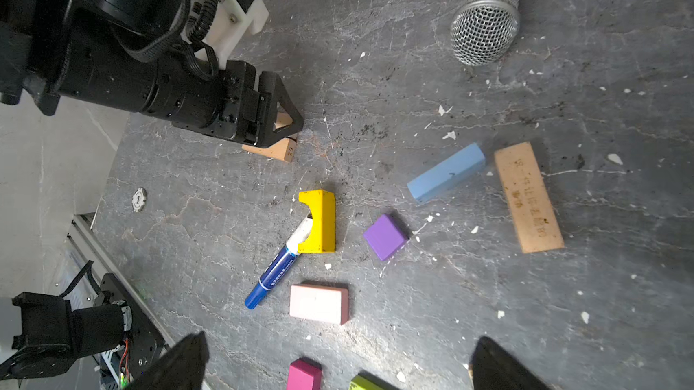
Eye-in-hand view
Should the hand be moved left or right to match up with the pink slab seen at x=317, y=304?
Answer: left
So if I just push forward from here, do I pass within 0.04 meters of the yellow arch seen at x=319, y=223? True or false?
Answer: False.
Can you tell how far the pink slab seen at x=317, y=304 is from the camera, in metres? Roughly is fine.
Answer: 0.27
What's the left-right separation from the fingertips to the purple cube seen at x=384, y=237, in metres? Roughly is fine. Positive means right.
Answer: +0.04
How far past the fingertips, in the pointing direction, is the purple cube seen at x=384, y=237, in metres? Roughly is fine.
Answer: 0.14
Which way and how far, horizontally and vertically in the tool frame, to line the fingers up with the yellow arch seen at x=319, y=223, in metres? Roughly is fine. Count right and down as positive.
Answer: (-0.02, +0.06)
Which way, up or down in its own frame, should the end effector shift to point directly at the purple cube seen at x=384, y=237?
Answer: down
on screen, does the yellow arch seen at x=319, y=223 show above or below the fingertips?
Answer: Above.
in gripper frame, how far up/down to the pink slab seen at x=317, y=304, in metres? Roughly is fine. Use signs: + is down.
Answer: +0.12
